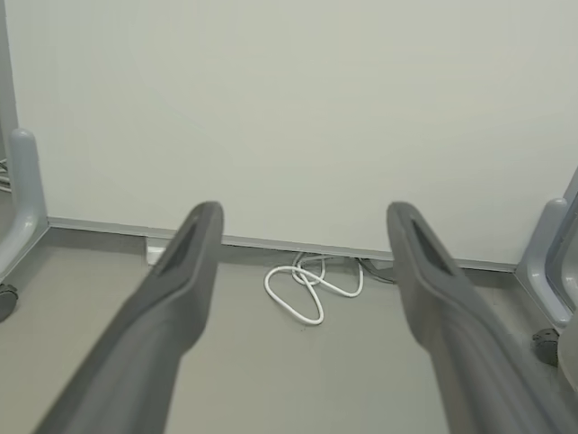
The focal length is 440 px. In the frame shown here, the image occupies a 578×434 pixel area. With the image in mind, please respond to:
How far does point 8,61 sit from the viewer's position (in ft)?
2.21

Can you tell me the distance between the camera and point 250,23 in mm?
635

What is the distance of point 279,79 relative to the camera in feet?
2.23

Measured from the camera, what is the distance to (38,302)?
0.76 meters

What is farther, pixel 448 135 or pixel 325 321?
pixel 325 321

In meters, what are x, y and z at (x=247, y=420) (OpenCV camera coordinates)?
(-0.056, 0.279, 0.627)

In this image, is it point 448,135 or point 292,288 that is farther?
point 292,288

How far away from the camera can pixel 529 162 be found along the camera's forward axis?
753 mm

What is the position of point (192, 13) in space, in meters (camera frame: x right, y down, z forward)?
(-0.140, -0.298, 0.628)

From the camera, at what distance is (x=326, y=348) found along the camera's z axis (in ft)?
2.46

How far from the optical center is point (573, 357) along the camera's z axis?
58.2 cm

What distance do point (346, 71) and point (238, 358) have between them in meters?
0.48

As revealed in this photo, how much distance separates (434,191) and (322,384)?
383 millimetres

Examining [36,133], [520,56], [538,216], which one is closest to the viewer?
[520,56]

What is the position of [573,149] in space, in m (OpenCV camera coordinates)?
(0.508, -0.120, 0.738)

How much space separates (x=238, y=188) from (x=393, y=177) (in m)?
0.28

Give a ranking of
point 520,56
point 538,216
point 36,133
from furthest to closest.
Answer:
point 538,216, point 36,133, point 520,56

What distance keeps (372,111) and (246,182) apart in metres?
0.25

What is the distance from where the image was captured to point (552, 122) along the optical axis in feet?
2.33

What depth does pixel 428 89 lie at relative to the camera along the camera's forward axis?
68.3 centimetres

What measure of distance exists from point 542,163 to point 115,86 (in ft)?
2.42

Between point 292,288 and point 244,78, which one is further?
point 292,288

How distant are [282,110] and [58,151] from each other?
38.4cm
